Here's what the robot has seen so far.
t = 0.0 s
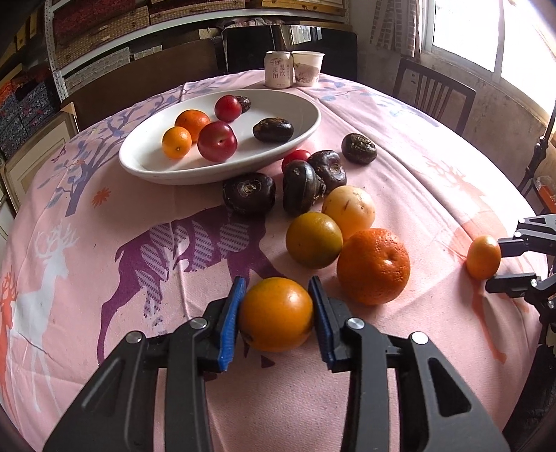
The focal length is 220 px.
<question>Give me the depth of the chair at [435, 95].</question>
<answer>590 millimetres</answer>
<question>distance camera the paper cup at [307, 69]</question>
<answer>387 millimetres</answer>
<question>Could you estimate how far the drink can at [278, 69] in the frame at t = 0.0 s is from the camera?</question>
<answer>383 millimetres</answer>
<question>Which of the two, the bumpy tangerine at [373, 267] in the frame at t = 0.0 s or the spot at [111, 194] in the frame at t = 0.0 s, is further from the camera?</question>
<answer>the spot at [111, 194] in the frame at t = 0.0 s</answer>
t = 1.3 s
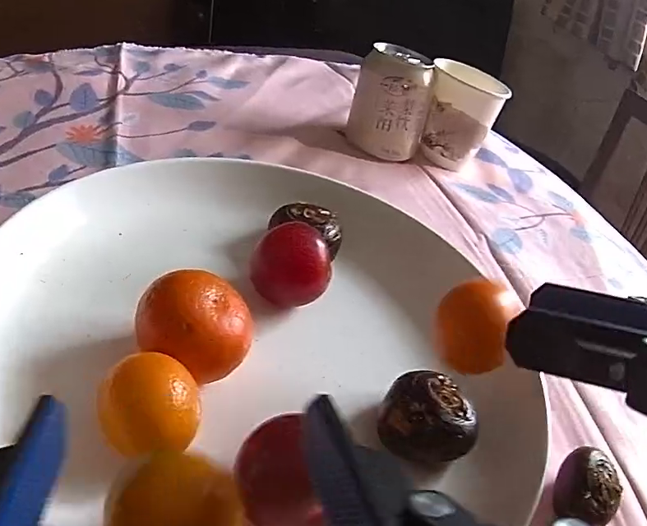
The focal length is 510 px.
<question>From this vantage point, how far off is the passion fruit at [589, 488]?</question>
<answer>193 millimetres</answer>
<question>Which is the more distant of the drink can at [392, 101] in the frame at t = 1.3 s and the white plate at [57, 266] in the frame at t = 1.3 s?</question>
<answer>the drink can</answer>
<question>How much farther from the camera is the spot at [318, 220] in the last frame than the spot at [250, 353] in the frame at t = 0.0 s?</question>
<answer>160 millimetres</answer>
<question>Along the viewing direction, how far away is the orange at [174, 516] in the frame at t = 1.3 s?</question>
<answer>116 millimetres</answer>
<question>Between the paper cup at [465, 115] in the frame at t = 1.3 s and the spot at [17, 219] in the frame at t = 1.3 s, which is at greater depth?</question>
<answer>the paper cup at [465, 115] in the frame at t = 1.3 s</answer>
